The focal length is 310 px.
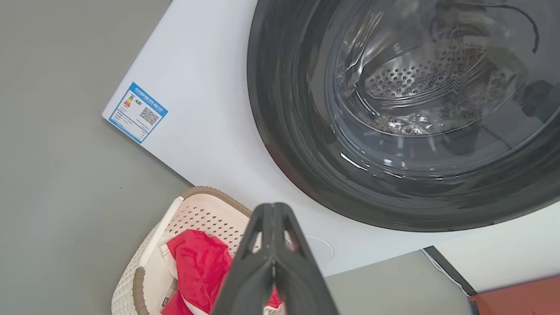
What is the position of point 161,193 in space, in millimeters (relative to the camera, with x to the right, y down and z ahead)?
(-240, 72, 612)

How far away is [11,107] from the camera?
486mm

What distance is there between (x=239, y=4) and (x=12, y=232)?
0.44 metres

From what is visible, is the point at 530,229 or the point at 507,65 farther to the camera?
the point at 530,229

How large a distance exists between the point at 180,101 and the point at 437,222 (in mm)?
493

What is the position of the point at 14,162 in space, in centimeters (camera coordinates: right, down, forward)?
(-40.1, 0.7, 45.0)

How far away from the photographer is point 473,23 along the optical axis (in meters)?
0.41

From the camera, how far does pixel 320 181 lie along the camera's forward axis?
0.53 meters

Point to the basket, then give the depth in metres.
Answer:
[129,300], 0.362 metres

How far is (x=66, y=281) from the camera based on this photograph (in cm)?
41.9

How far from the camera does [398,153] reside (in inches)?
20.94

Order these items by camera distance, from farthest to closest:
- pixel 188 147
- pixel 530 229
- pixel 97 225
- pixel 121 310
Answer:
pixel 530 229 → pixel 188 147 → pixel 97 225 → pixel 121 310

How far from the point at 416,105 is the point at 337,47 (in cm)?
15.9

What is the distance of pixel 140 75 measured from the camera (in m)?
0.53

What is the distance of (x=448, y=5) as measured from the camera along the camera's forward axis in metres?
0.41

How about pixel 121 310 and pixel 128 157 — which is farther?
pixel 128 157

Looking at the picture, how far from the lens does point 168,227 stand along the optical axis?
55.2cm

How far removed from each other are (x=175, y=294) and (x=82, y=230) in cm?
18.2
